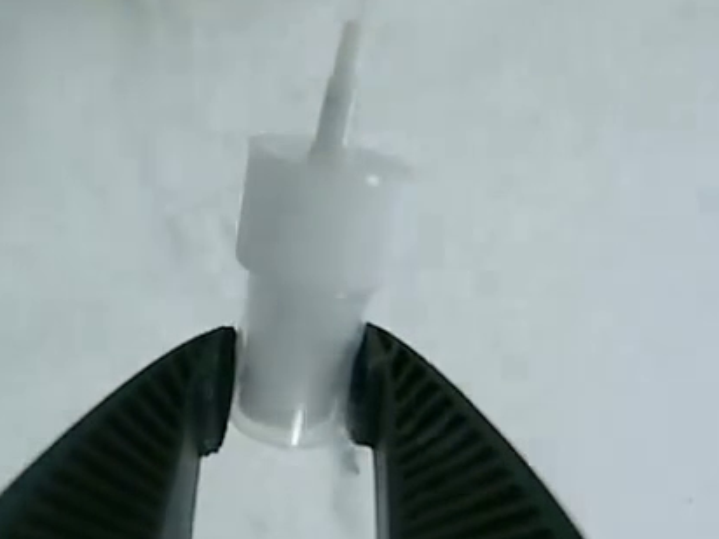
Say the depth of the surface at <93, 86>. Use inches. 7 inches
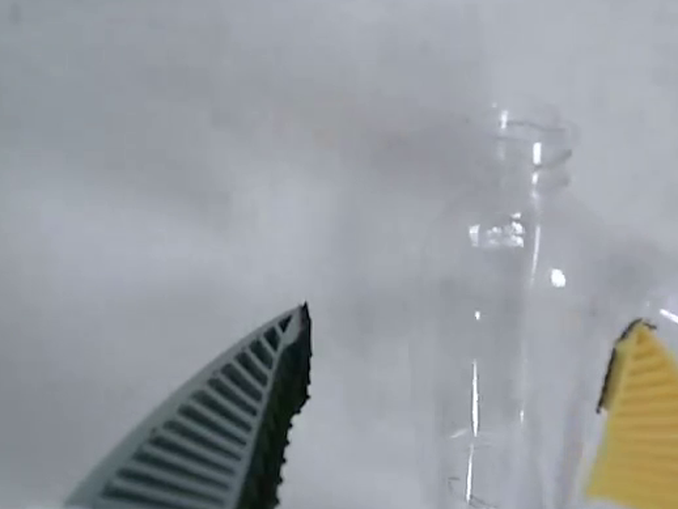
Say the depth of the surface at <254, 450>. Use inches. 4 inches
